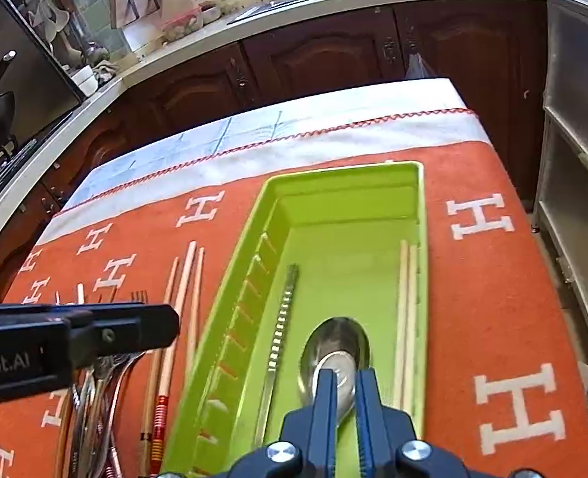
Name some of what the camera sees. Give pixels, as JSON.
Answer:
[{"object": "long lime-green plastic tray", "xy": [415, 232]}]

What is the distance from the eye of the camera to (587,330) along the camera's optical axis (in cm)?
66.1

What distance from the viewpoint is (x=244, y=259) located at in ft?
0.78

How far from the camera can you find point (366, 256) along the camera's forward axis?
0.25 meters

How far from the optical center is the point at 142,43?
1020 millimetres

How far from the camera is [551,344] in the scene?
16.2 cm

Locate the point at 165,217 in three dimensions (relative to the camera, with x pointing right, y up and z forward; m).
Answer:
(-0.143, 0.026, 0.390)

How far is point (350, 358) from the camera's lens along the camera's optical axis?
19.0 centimetres

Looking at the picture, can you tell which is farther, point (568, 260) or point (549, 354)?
point (568, 260)

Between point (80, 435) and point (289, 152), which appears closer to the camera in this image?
point (80, 435)

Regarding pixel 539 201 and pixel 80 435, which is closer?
pixel 80 435

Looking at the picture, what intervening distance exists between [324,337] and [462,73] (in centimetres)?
83.1

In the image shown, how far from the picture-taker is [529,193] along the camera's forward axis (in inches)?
37.59

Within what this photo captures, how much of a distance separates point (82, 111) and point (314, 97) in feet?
1.90

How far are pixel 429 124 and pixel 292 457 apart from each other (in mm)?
369

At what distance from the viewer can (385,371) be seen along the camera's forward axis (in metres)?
0.19

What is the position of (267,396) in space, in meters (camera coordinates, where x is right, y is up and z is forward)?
(-0.017, -0.091, 0.199)

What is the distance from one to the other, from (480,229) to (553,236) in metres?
0.80
